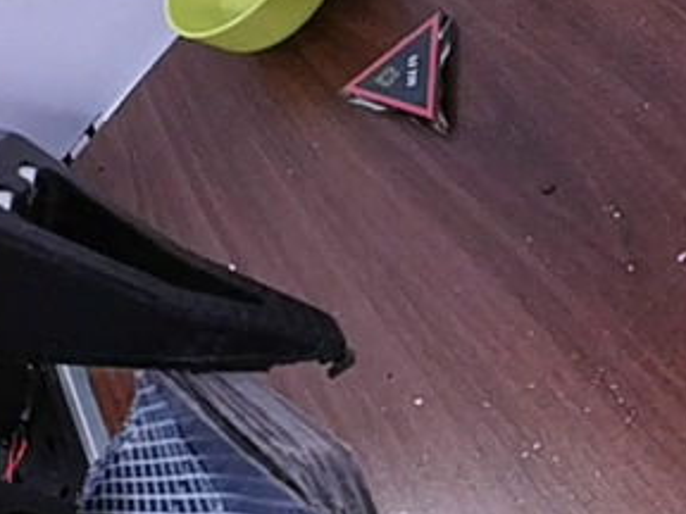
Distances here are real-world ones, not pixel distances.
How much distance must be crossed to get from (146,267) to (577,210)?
0.744 feet

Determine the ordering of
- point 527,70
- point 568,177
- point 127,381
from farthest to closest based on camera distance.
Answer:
point 127,381
point 527,70
point 568,177

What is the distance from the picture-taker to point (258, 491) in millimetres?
119

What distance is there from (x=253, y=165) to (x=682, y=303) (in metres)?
0.251

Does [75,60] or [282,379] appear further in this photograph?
[75,60]

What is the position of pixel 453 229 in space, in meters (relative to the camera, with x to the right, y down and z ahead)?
(0.050, -0.012, 0.361)

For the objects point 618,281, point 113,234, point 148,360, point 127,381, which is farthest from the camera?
point 127,381

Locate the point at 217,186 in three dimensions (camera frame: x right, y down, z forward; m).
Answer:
(-0.072, -0.041, 0.464)

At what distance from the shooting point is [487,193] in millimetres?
357

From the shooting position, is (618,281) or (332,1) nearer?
(618,281)

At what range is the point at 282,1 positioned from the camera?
1.389ft

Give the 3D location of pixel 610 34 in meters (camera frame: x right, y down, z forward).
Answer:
(0.121, -0.103, 0.348)

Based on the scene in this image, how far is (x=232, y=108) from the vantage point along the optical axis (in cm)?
48.1

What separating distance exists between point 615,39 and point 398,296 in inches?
6.09

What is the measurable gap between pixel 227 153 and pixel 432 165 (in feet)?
0.467

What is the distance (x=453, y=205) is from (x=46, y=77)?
1.247 ft

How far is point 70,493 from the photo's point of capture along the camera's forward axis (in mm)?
437

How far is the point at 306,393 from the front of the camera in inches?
14.87

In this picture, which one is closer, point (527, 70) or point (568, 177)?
point (568, 177)

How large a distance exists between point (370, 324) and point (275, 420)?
0.793 feet

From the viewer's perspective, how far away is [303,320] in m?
0.142

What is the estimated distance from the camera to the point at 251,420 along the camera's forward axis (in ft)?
0.419

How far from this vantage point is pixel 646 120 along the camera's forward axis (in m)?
0.324
